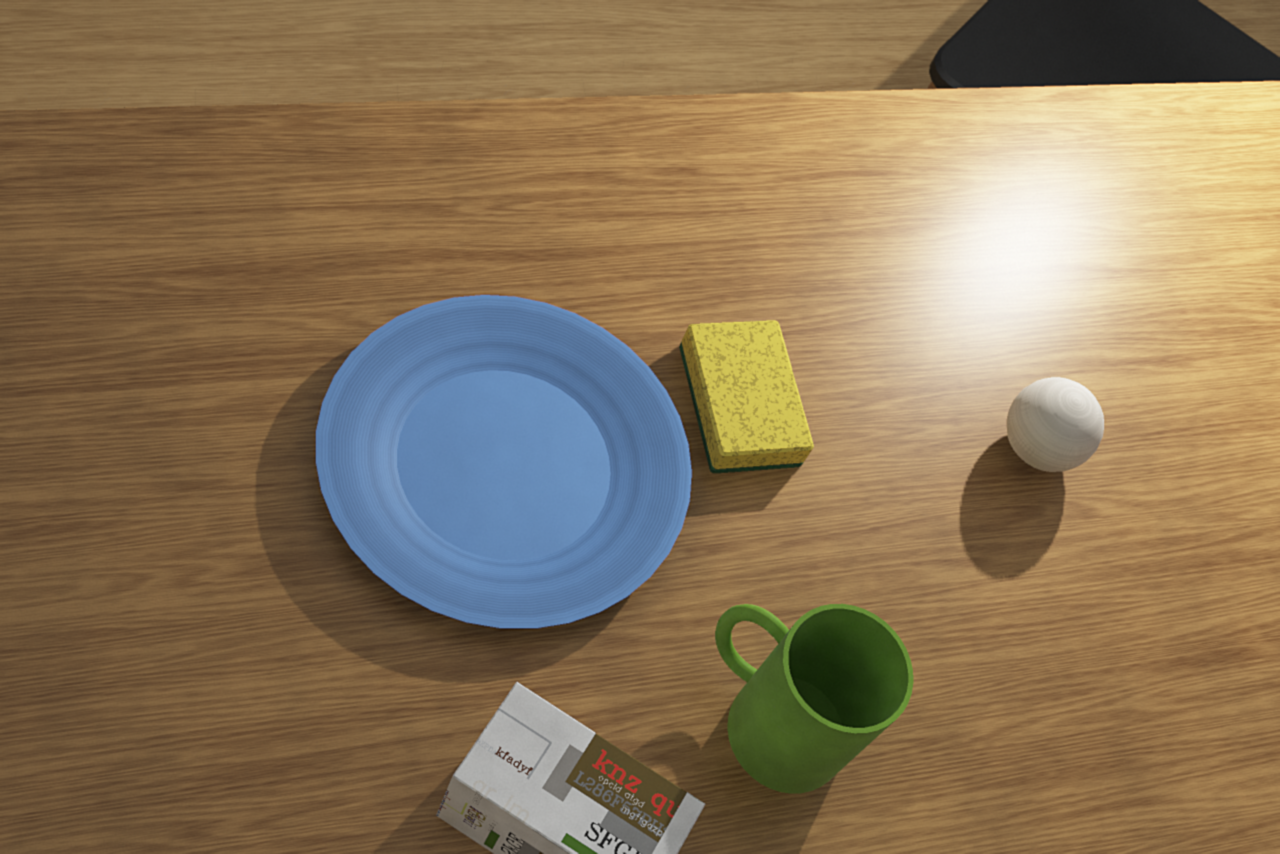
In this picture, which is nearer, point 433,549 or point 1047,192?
point 433,549

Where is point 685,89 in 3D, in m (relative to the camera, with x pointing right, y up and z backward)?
(0.071, 0.529, -2.446)

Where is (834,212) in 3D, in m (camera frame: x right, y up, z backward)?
(0.149, 0.165, -1.199)

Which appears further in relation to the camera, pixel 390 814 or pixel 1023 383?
pixel 1023 383

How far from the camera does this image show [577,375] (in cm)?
106.0

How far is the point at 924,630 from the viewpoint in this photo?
1.034 meters

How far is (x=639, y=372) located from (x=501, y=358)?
0.309 feet

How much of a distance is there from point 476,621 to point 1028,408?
414 mm

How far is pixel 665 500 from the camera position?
102.0 cm

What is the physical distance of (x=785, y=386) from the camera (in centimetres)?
107.2

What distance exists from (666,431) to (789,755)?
244 millimetres

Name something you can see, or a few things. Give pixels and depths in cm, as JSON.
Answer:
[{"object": "mug", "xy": [829, 677], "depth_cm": 97.2}, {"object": "ball", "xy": [1055, 424], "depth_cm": 107.0}]

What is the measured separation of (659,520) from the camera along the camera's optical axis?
3.319 ft

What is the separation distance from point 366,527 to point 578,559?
135 mm

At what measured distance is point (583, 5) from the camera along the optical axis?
2.486m

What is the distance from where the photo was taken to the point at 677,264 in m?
1.138

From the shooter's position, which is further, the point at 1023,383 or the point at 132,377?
the point at 1023,383

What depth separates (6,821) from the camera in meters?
0.843
